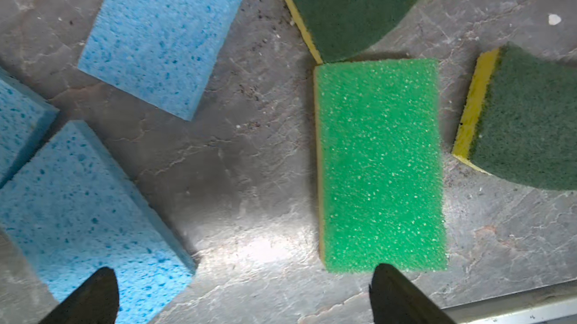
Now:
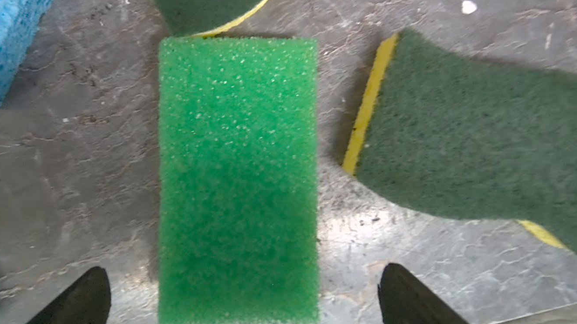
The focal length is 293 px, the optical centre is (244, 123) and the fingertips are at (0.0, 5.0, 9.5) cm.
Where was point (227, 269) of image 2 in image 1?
[375, 230]
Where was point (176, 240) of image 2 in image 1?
[338, 209]
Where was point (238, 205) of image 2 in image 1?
[382, 183]
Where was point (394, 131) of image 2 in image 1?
[501, 124]
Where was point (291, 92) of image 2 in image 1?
[418, 98]
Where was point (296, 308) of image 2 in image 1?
[428, 260]
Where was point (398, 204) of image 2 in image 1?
[507, 179]
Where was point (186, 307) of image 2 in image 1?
[346, 257]
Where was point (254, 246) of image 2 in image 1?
[395, 214]
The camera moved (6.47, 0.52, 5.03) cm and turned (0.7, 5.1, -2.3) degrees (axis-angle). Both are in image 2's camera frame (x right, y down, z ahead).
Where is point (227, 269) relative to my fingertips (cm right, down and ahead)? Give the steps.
In image 1: (375, 230)
Lens distortion: small
Without the rotation = (375, 230) rotated by (-0.7, -5.1, 2.3) degrees = (341, 235)
Disparity in x = 341 - 227 = 114 px
Pixels from centre = 341 - 244 = 97 px
Depth = (focal length * move right - pixels from centre * move ahead) / disparity = (293 * 6.47 - 97 * 5.03) / 114 = (1895.71 - 487.91) / 114 = 1407.8 / 114 = 12.3 cm
Right of the camera ~ -0.7 cm
Down from the camera ~ 5.8 cm
From the fingertips = (right, down, depth) - fingertips = (-0.7, 5.8, 12.3) - (0.0, 5.0, 9.5) = (-0.7, 0.8, 2.8) cm
If I closed now, would that point be between the fingertips? no
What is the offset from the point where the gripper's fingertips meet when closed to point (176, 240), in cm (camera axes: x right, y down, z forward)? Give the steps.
In image 1: (338, 209)
Lens distortion: small
Without the rotation = (338, 209) rotated by (-0.7, -5.1, 2.3) degrees = (307, 214)
Disparity in x = 307 - 176 = 131 px
Pixels from centre = 307 - 244 = 63 px
Depth = (focal length * move right - pixels from centre * move ahead) / disparity = (293 * 6.47 - 63 * 5.03) / 131 = (1895.71 - 316.89) / 131 = 1578.82 / 131 = 12.1 cm
Right of the camera ~ -2.8 cm
Down from the camera ~ 4.5 cm
From the fingertips = (right, down, depth) - fingertips = (-2.8, 4.5, 12.1) - (0.0, 5.0, 9.5) = (-2.8, -0.5, 2.6) cm
If I closed now, would that point be between the fingertips? no
